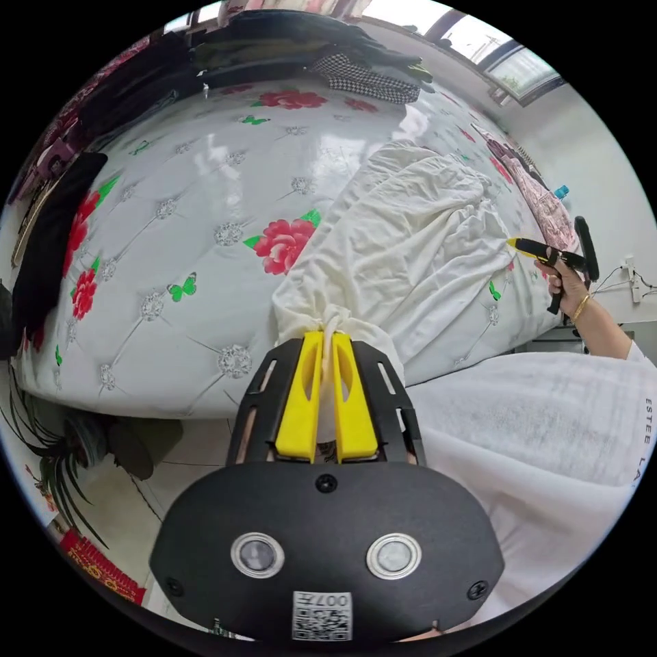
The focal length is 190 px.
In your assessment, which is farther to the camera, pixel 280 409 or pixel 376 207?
pixel 376 207

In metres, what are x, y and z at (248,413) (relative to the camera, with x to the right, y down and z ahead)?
(-0.033, 0.031, 0.070)

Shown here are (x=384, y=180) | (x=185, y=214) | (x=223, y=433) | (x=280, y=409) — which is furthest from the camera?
(x=223, y=433)

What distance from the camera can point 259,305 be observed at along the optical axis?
0.18m

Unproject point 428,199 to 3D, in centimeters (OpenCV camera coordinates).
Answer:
(14.9, -20.9, 23.0)

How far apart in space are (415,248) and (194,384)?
30.0 cm

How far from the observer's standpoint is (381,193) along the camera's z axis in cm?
21.5

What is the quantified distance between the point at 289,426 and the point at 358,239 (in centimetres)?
21.1

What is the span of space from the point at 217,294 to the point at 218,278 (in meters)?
0.02

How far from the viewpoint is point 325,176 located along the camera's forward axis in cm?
20.4

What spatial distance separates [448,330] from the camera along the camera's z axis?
0.22 meters

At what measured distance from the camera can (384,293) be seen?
20.9 centimetres

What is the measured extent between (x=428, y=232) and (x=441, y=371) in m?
0.19

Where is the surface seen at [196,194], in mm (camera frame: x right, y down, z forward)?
(-170, -179, 168)

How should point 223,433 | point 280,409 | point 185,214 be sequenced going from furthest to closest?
point 223,433 → point 185,214 → point 280,409

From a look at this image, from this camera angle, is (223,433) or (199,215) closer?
(199,215)

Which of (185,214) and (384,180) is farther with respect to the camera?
(384,180)

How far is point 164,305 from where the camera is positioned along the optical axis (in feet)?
0.51

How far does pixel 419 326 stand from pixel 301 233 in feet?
0.56

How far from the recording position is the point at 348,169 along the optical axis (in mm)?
211

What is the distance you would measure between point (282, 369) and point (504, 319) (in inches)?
14.60

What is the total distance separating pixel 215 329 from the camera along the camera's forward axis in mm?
168

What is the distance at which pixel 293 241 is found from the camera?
192mm
